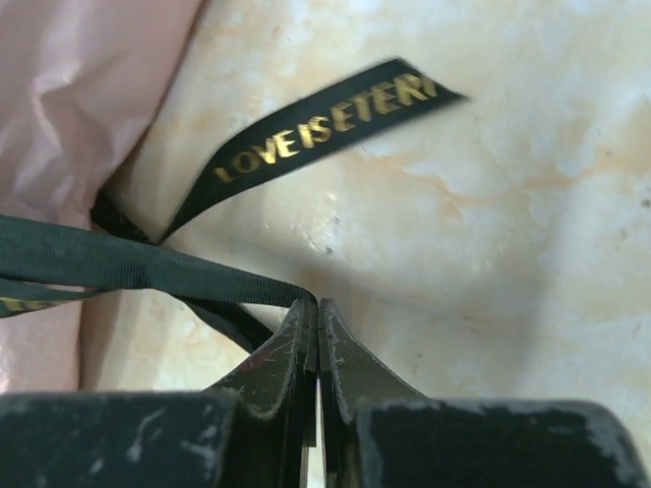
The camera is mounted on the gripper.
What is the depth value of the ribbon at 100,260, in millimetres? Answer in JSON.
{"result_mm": 157}

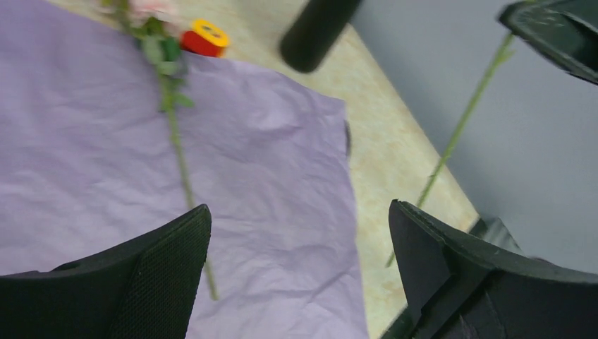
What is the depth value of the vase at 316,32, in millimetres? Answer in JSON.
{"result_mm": 551}

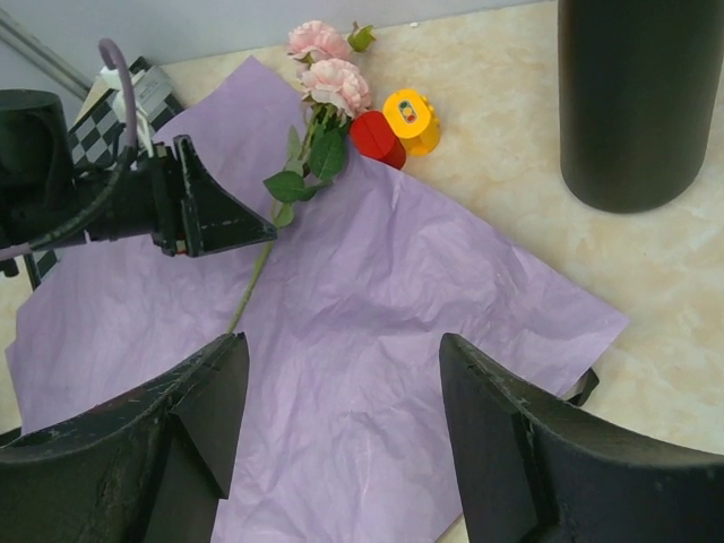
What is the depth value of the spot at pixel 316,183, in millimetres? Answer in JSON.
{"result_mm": 498}

